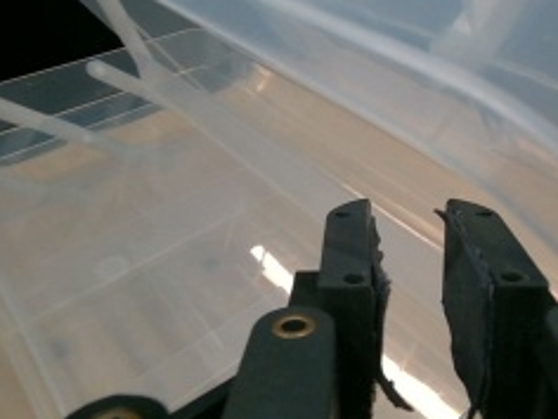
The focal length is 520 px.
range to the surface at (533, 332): 7.1 cm.
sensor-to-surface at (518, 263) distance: 7.6 cm.
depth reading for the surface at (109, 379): 34.0 cm.
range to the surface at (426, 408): 30.4 cm.
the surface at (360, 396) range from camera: 7.8 cm.
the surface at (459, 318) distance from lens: 8.5 cm.
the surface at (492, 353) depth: 7.3 cm.
